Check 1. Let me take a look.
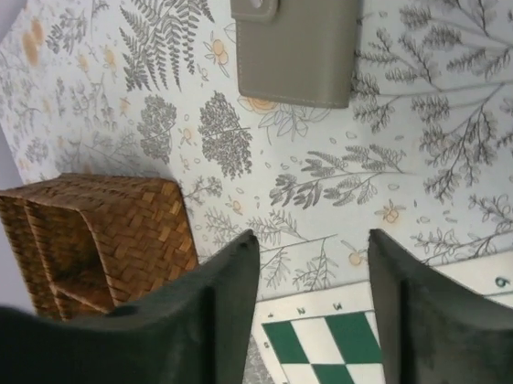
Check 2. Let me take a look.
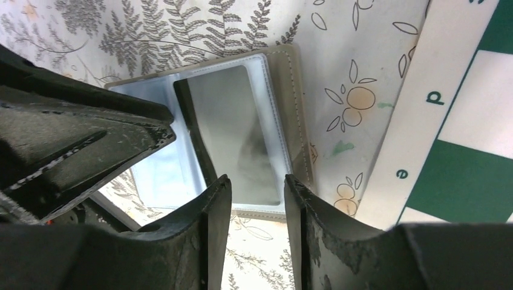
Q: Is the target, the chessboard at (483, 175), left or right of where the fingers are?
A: Right.
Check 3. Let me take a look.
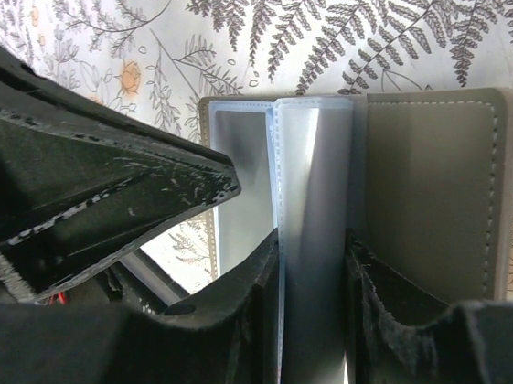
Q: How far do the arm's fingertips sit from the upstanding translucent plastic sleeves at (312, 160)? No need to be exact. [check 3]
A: Approx. 2 inches.
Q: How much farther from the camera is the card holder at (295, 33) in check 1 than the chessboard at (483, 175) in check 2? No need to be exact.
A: 3 inches.
